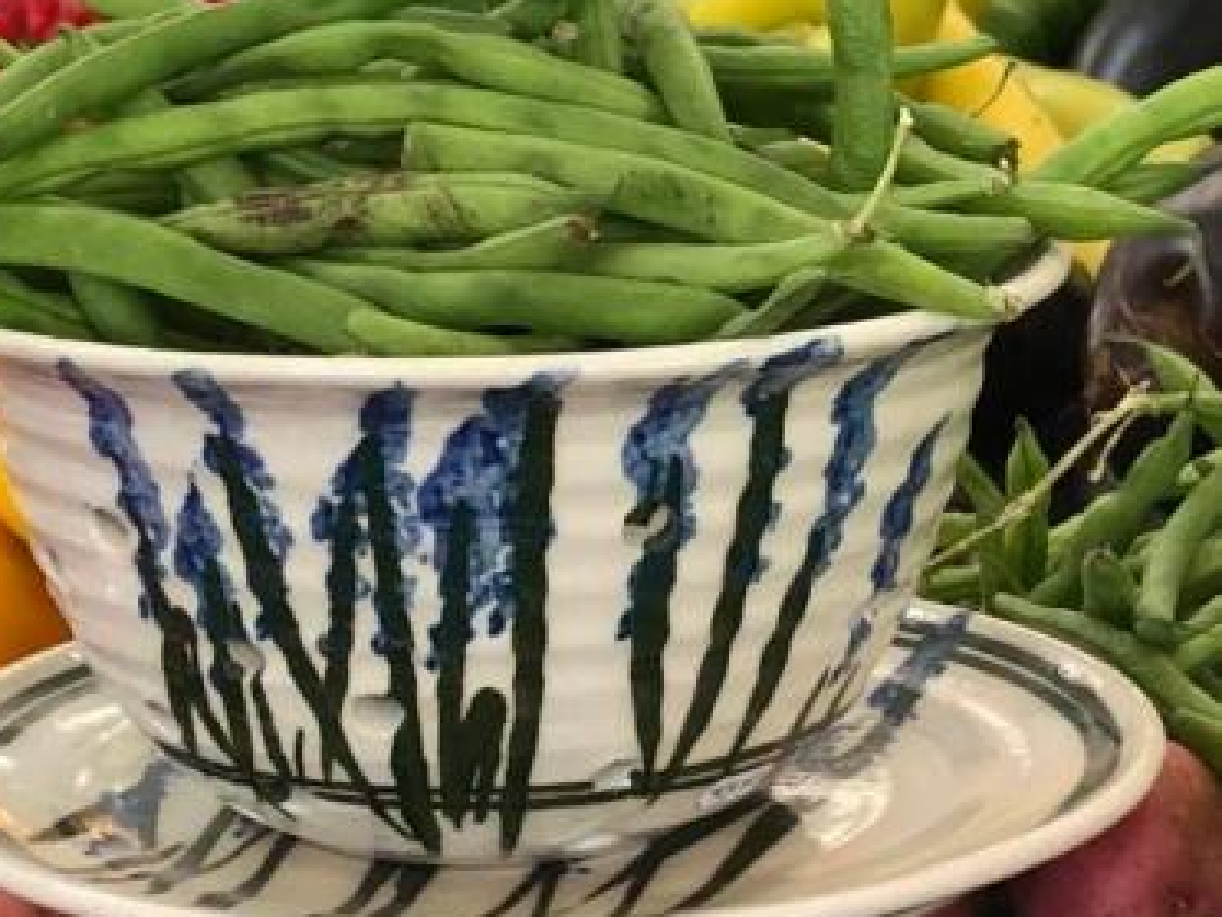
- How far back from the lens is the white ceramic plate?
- 68.5 cm
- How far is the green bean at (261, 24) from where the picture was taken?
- 70.1 cm
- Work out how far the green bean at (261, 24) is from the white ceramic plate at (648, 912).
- 15.2 cm
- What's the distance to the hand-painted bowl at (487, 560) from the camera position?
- 67.3 cm
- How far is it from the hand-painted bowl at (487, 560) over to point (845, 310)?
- 6.9 cm
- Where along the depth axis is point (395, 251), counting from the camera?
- 67.2 cm
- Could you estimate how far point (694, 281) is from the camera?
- 66.4 cm
